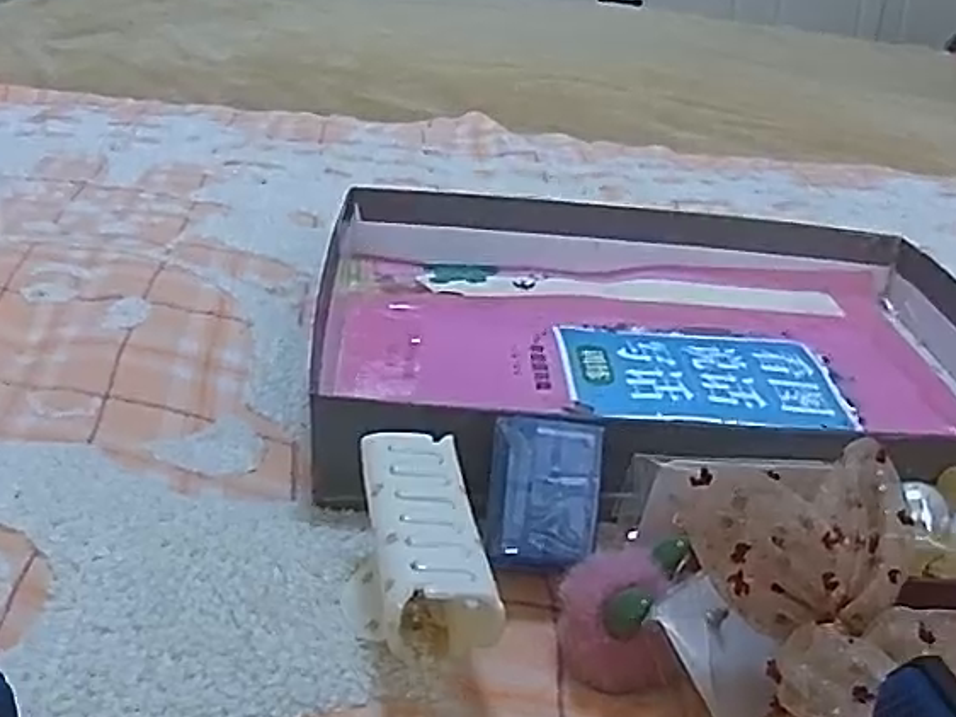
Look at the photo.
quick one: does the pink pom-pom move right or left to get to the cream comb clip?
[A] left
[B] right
A
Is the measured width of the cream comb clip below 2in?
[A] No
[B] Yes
B
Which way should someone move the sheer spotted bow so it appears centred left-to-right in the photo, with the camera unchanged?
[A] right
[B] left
B
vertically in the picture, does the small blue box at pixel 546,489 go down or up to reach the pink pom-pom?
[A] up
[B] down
B
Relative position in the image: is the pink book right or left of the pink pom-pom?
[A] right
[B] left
B
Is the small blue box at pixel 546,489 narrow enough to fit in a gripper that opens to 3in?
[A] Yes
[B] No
A
